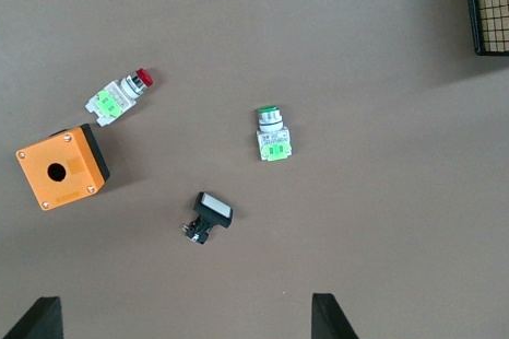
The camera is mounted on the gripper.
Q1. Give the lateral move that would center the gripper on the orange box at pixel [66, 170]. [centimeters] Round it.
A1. left by 16 centimeters

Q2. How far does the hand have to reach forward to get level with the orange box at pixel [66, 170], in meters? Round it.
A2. 0.32 meters

